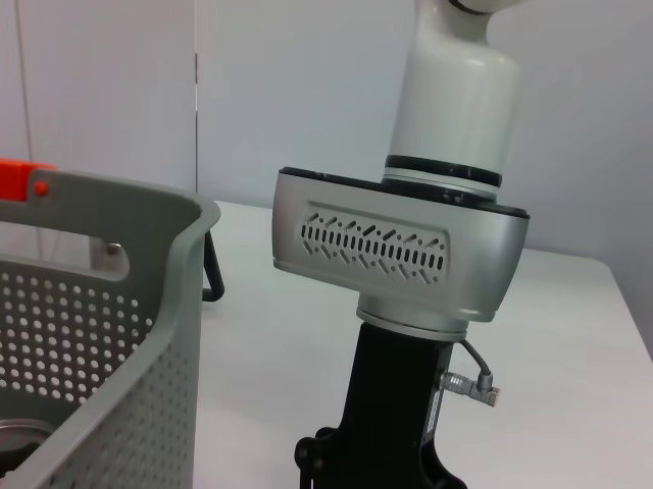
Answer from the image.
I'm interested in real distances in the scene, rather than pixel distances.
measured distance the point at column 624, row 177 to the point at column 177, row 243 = 28 in
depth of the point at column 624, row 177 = 32 in
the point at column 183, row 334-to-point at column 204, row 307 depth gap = 12 in
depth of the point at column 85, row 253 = 24 in
